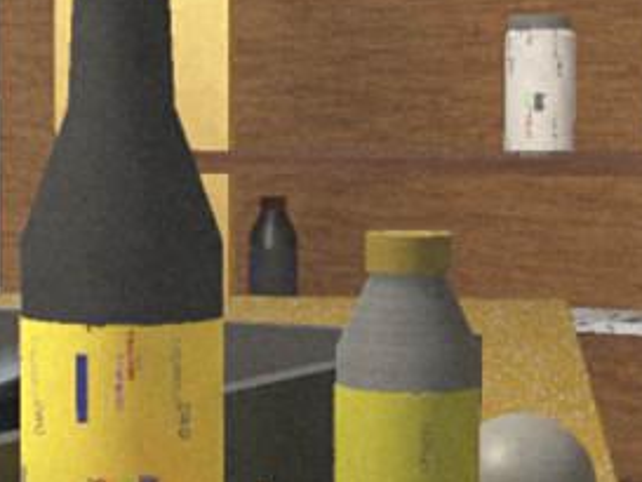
(1) Please report the distance between the lens and the bottle near [408, 410]. No need to be exact.
Solution: The camera is 856 mm from the bottle near [408, 410].
(2) The bottle near [408, 410] from point [492, 313], distance? No need to be exact.
Solution: Just about 1119 mm.
(3) Point [45, 422] or point [377, 290], which one's closer?
Solution: Point [45, 422] is in front.
(4) What distance separates point [271, 208] from the camera? No need to be exact.
Solution: About 2685 mm.
(5) depth of point [128, 255]
No need to be exact.
Solution: About 707 mm from the camera.
